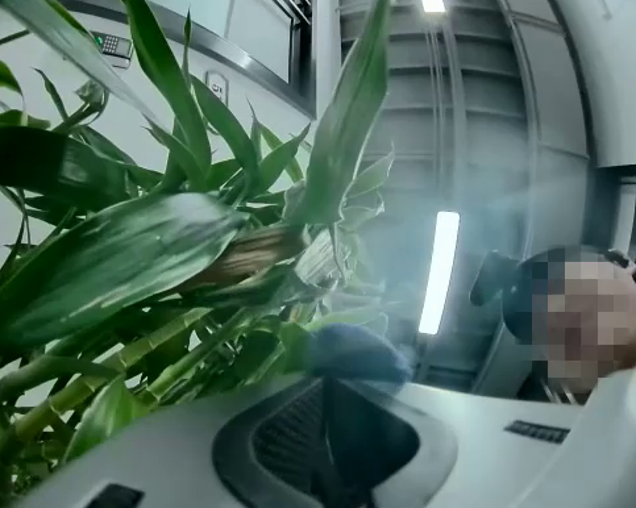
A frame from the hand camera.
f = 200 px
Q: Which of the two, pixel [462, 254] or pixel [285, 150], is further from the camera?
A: Pixel [462, 254]
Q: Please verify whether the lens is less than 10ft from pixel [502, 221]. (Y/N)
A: Y
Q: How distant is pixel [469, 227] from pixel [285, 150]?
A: 6.9ft
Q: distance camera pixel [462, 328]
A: 6.2ft
